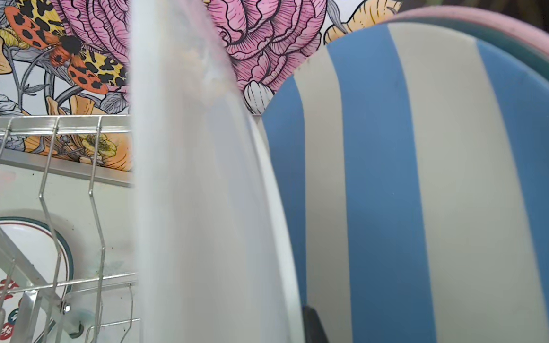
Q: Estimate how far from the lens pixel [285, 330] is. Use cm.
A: Roughly 8.0cm from the viewpoint.
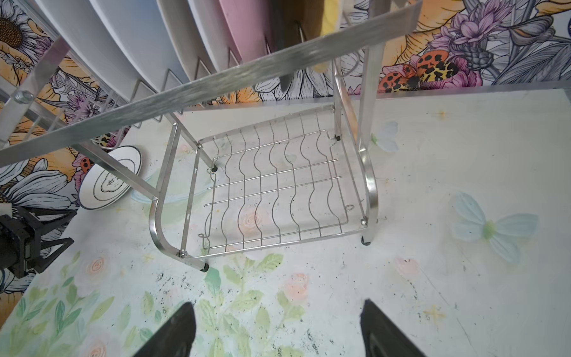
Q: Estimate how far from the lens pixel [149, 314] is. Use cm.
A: Roughly 37.7cm from the viewpoint.
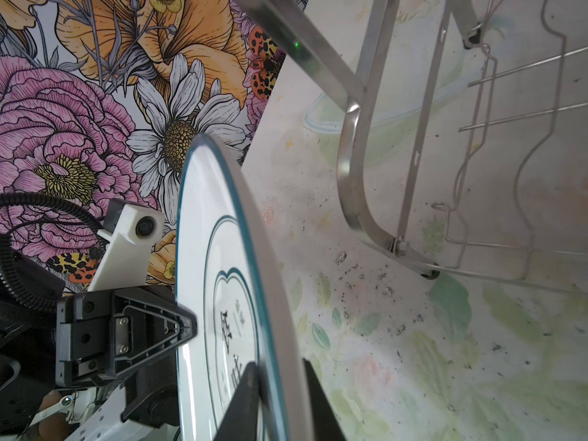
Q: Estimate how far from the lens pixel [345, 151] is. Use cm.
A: Roughly 15.2cm from the viewpoint.
